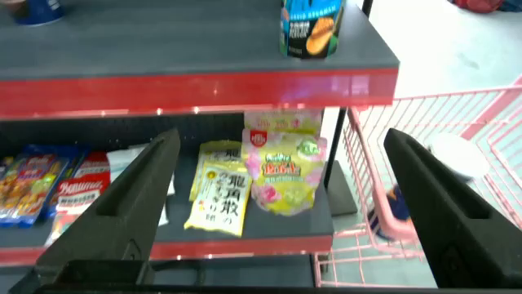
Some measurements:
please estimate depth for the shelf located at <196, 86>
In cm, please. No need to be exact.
28 centimetres
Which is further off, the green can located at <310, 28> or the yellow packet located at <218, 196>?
the yellow packet
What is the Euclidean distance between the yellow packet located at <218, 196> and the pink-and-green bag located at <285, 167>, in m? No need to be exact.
0.19 metres
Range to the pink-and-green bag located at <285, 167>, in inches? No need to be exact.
22 inches
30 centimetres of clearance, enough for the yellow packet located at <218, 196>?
yes
